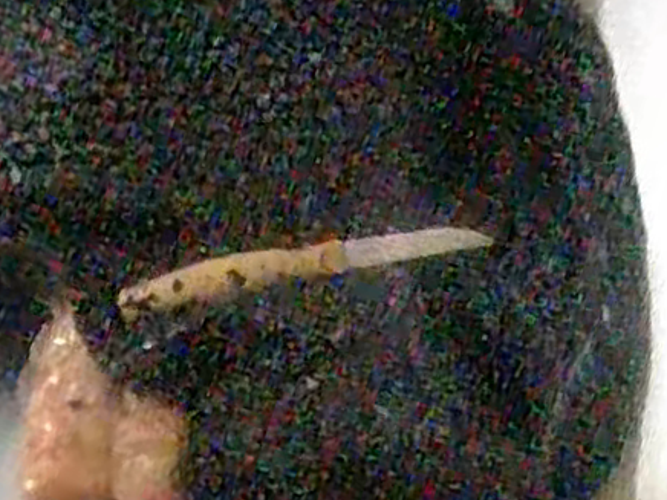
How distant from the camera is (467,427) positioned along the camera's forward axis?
465 mm

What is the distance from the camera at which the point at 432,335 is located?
18.01 inches

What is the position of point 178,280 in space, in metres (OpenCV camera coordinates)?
(-0.065, 0.013, 0.444)

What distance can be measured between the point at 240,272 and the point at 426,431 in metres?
0.11

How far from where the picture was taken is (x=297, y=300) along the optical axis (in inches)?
17.59

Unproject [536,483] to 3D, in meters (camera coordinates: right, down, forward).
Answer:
(0.089, 0.103, 0.465)

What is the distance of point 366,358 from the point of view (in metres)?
0.45

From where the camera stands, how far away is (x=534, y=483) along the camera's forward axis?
18.33 inches

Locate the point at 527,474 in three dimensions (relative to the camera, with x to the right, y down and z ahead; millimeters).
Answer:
(85, 99, 466)

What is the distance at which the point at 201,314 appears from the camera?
44.3 cm

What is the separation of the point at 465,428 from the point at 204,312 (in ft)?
0.41

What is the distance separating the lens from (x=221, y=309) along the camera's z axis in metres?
0.44

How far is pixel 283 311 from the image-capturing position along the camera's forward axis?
44.6 centimetres

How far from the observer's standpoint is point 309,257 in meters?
0.45

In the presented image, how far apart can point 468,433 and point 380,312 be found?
0.221 ft

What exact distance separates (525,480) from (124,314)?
0.617 feet

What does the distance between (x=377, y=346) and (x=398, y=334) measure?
0.01 meters

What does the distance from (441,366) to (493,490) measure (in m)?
0.06
